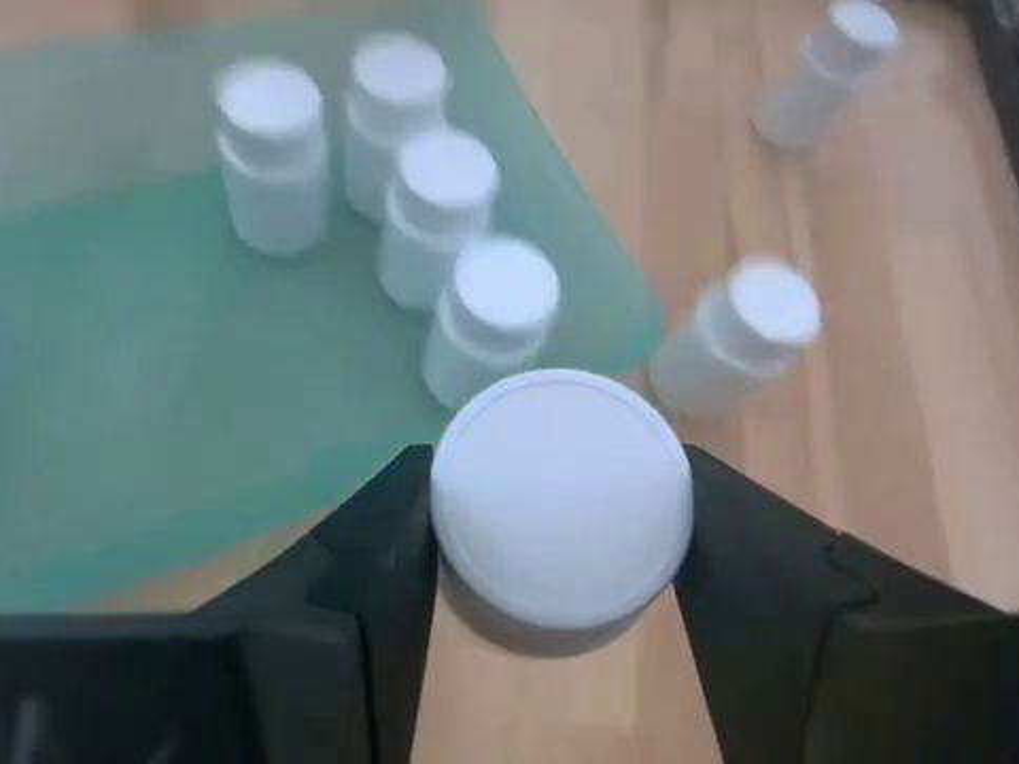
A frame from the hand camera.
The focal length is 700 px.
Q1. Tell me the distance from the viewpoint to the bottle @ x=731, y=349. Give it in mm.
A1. 259 millimeters.

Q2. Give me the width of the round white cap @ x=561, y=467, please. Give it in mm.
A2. 34 millimeters.

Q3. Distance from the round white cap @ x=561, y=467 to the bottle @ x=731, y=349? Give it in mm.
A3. 187 millimeters.

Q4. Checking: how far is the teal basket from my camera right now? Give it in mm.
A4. 260 millimeters.

